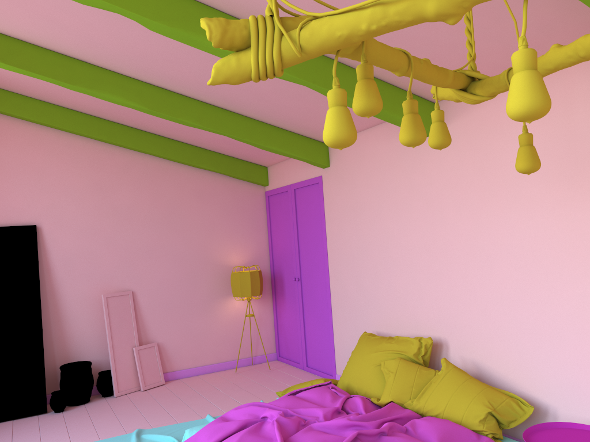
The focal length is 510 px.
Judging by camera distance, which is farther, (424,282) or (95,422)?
(95,422)

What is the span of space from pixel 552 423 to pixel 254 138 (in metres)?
3.94

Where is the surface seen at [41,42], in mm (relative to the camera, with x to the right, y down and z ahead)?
(-2319, -1687, 4679)

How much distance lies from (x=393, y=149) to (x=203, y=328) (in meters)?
3.83

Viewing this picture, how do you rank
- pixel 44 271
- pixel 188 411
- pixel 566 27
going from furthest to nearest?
pixel 44 271
pixel 188 411
pixel 566 27

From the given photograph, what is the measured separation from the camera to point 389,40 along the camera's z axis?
370cm

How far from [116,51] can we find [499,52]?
3.24 meters

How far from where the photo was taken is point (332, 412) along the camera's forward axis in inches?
158

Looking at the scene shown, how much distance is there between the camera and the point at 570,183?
139 inches

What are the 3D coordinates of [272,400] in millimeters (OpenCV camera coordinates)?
(-258, 1966, 5787)

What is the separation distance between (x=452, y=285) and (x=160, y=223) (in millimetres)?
4160

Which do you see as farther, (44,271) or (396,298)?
(44,271)

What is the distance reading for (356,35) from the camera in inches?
55.4

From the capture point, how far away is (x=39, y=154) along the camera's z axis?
6.39 meters

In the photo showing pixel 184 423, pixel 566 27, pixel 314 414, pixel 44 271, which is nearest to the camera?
pixel 566 27

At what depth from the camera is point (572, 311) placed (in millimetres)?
3553

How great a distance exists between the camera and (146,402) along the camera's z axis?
6061 mm

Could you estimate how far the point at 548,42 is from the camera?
11.2 ft

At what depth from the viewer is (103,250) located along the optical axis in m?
6.69

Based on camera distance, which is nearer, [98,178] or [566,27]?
[566,27]

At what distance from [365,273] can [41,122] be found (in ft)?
14.3

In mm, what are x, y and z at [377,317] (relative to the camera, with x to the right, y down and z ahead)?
(892, 977, 5511)

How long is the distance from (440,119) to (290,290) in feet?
17.3
